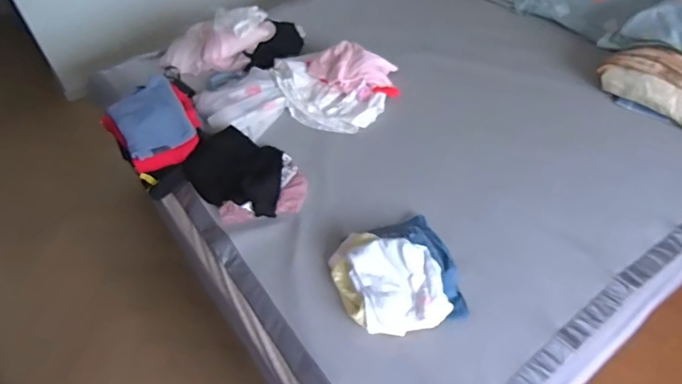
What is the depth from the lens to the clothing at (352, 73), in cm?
163.9
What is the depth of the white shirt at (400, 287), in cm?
111.4
